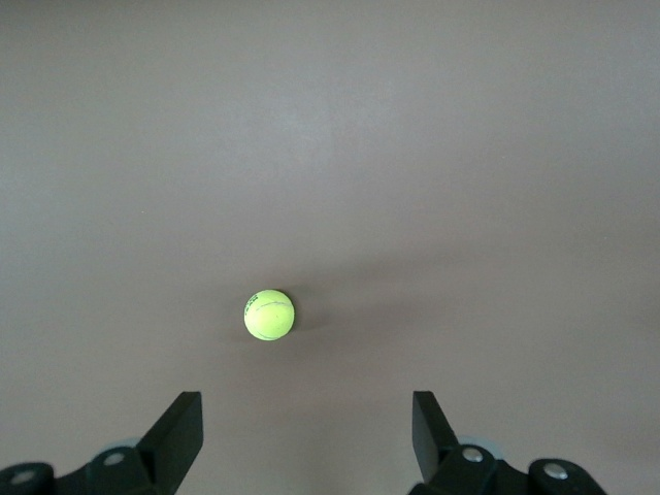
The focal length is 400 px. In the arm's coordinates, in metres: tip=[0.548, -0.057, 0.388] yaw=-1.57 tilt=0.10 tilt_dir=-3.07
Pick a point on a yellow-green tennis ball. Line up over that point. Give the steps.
Yellow-green tennis ball: pixel (269, 308)
Spot straight below the gripper: (323, 243)
Offset right in the picture ≈ -0.069 m
Offset up in the picture ≈ -0.072 m
Picture right, in the arm's axes = (cos(yaw), sin(yaw)) = (cos(-1.57), sin(-1.57)) = (0.001, -1.000)
Picture up, in the arm's axes = (-sin(yaw), cos(yaw)) = (1.000, 0.001)
Move = offset right · picture right + offset up · picture up = -0.069 · (0.001, -1.000) + (-0.072) · (1.000, 0.001) = (-0.072, 0.069) m
Target = tip + move = (0.548, -0.057) + (-0.072, 0.069) = (0.476, 0.012) m
Length of the move = √((-0.072)² + 0.069²) = 0.100 m
Already lined up (within 0.02 m)? 0.100 ≥ 0.02, so no
